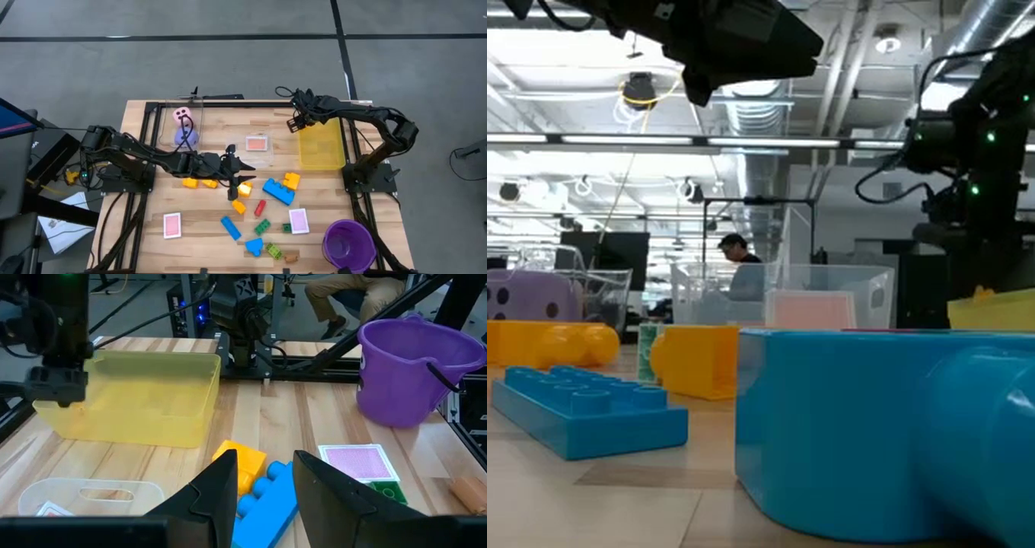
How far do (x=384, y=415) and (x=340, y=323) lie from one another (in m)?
2.260

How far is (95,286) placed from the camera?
4.098m

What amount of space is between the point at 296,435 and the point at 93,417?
12.00 inches

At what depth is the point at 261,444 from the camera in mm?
411

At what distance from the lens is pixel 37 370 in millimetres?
303

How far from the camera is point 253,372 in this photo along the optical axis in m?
0.534

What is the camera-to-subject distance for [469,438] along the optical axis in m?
0.416

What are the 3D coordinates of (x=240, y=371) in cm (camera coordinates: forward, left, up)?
(53.8, 0.6, 7.9)

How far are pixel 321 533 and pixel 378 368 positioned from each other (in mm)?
356

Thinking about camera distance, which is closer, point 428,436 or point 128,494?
point 128,494

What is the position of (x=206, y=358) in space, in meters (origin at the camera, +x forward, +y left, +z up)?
(0.511, 0.071, 0.100)

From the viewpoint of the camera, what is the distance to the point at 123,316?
10.669ft

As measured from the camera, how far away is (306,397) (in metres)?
0.506

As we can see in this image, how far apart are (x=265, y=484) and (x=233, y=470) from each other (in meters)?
0.247

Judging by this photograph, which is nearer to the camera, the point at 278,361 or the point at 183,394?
the point at 183,394

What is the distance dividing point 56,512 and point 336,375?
1.627 feet

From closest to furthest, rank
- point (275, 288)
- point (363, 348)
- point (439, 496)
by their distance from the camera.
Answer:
point (439, 496) < point (363, 348) < point (275, 288)

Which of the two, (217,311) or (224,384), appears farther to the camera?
(224,384)

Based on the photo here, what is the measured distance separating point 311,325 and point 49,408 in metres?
2.799

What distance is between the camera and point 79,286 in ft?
0.959

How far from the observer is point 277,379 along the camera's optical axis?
0.551 metres

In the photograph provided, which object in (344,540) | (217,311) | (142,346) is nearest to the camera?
(344,540)

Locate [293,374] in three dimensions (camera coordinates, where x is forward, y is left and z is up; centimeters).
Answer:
(54.1, -10.1, 7.3)
